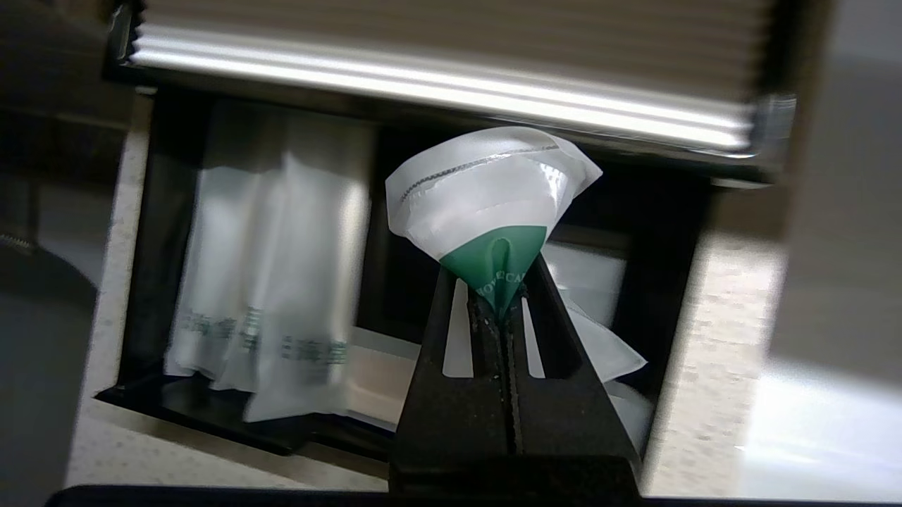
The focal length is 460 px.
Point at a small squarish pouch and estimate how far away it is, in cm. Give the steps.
Position in the image: (486, 193)
Opposite edges: (436, 260), (528, 127)
Apparent span = √((528 - 436)² + (260 - 127)²) = 162 px
Real span ≈ 4.2 cm
Distance from the camera = focal length · real span / apparent span = 460 · 4.2 / 162 = 11.9 cm
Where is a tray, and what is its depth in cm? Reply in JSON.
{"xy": [184, 404], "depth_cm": 17.9}
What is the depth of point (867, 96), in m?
0.287
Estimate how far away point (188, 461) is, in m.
0.228
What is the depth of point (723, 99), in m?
0.126
